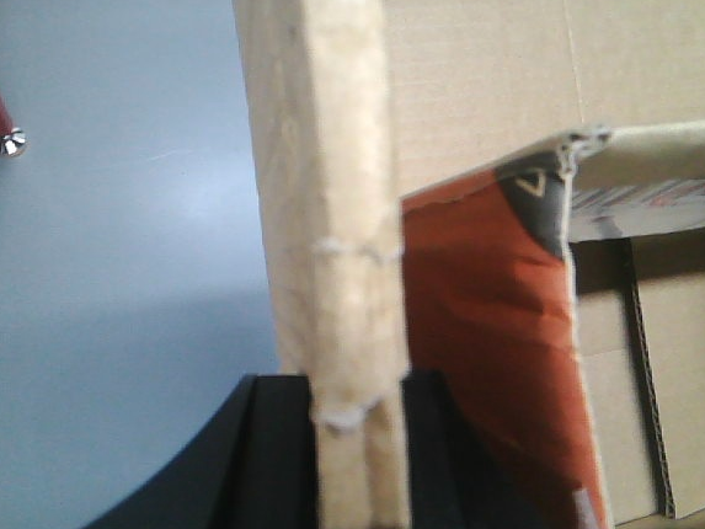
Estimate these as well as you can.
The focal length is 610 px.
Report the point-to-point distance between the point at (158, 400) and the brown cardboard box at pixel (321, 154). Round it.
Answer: 108 cm
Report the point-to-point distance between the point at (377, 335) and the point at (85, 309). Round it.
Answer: 112 cm
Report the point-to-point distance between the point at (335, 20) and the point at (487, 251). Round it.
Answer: 6 cm
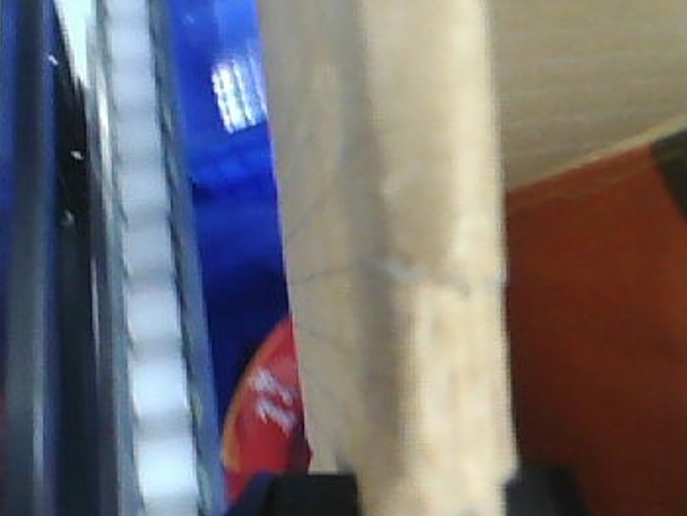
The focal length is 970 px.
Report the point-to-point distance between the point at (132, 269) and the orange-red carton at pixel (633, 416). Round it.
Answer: 33 cm
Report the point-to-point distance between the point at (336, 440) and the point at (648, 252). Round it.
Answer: 4 cm
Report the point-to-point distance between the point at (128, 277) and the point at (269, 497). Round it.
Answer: 34 cm
